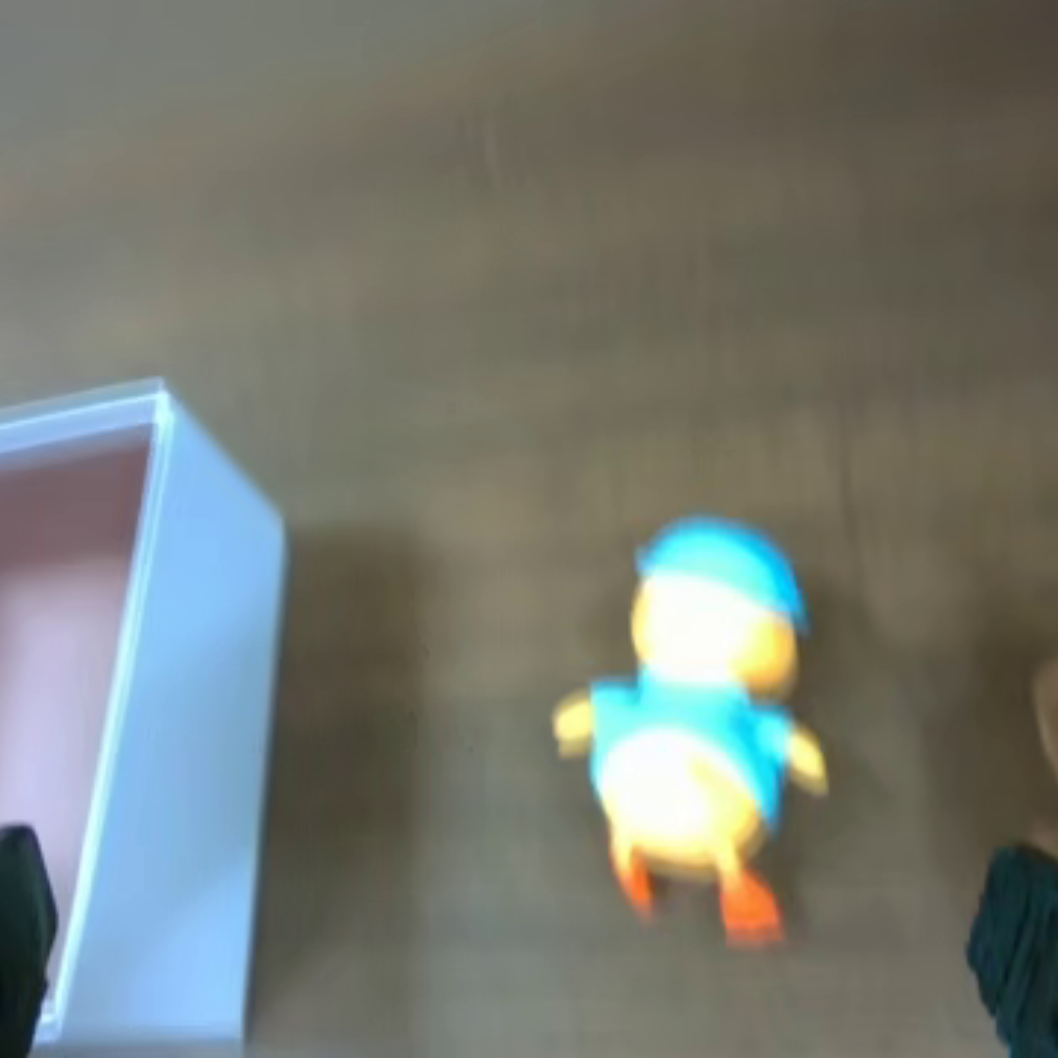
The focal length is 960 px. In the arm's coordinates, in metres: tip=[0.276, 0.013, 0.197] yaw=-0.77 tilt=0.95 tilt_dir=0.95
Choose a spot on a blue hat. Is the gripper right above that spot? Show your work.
Blue hat: at (709, 548)
Spot straight below the gripper: (677, 991)
Error right in the image ≈ 0.021 m
Error up in the image ≈ 0.122 m
Image right, in the arm's axes = (cos(yaw), sin(yaw)) = (cos(-0.77), sin(-0.77)) = (0.718, -0.696)
Image up, in the arm's axes = (-sin(yaw), cos(yaw)) = (0.696, 0.718)
Move = error right × image right + error up × image up = 0.021 × (0.718, -0.696) + 0.122 × (0.696, 0.718) = (0.100, 0.073) m
Goal = tip + move = (0.276, 0.013) + (0.100, 0.073) = (0.376, 0.086) m
Distance to move = √(0.100² + 0.073²) = 0.124 m
Lined up (within 0.02 m)? 0.124 ≥ 0.02, so no
